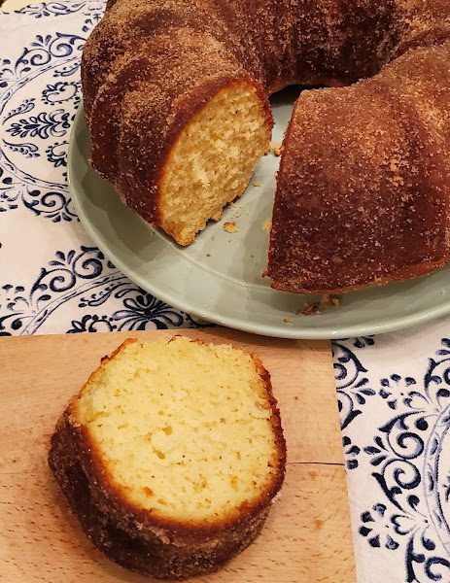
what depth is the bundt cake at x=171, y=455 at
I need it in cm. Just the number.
39
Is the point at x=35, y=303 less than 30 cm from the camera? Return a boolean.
false
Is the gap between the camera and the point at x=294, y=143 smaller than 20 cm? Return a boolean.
false
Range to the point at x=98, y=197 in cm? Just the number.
51
